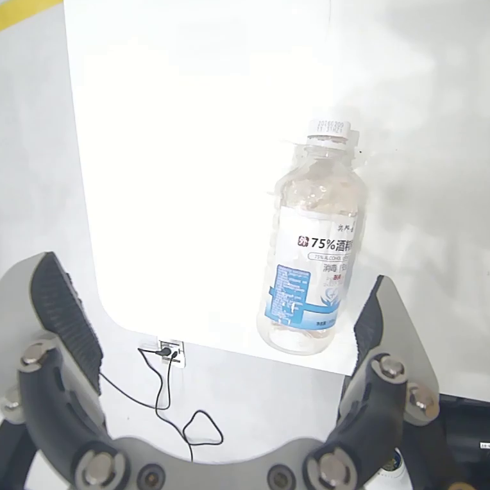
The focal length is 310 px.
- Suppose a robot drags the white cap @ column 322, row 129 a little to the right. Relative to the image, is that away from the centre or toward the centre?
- Away from the centre
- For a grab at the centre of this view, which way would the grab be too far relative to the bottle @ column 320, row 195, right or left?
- Left
